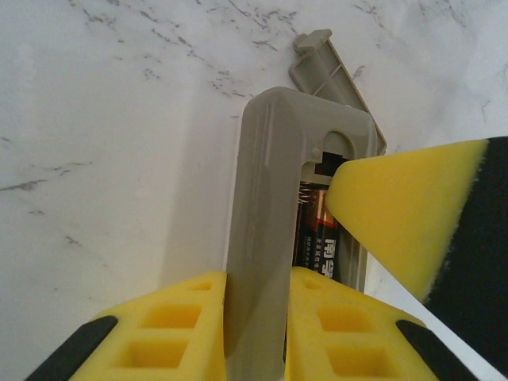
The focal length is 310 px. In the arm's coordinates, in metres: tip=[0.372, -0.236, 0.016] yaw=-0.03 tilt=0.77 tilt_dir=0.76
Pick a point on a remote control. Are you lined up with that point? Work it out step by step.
Remote control: at (262, 222)
Where the gripper would land if lowered straight down: (256, 286)
Offset right in the picture ≈ -0.004 m
Offset up in the picture ≈ 0.020 m
Picture right, in the arm's axes = (cos(yaw), sin(yaw)) = (cos(-0.03), sin(-0.03)) = (1.000, -0.030)
Picture up, in the arm's axes = (-sin(yaw), cos(yaw)) = (0.030, 1.000)
Move = offset right × picture right + offset up × picture up = -0.004 × (1.000, -0.030) + 0.020 × (0.030, 1.000) = (-0.003, 0.020) m
New position = tip + move = (0.372, -0.236) + (-0.003, 0.020) = (0.369, -0.216) m
Distance to move = √((-0.003)² + 0.020²) = 0.02022 m
Lined up (within 0.02 m)? 0.02022 ≥ 0.02, so no
